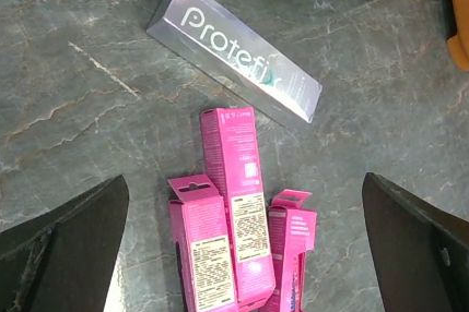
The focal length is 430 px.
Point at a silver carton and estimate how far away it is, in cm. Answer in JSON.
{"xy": [192, 24], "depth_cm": 34.2}
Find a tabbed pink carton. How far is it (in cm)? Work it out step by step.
Pixel: (229, 135)
Edge pixels: (225, 109), (250, 310)
Apparent span = sqrt((250 - 225)^2 + (310 - 109)^2) = 203 px
Actual span ≈ 17.4 cm
Distance from the camera = focal length * actual span / apparent span = 430 * 17.4 / 203 = 36.9 cm
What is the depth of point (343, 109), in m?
0.495
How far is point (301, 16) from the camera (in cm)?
47.0
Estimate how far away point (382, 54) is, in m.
0.551
